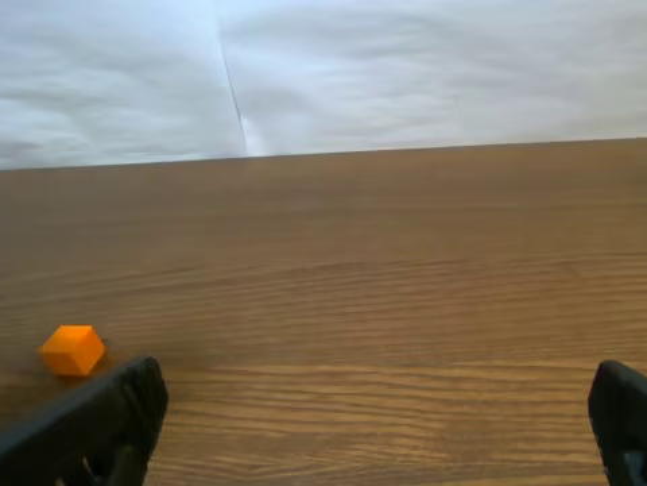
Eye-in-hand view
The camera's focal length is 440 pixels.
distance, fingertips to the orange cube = 319 mm
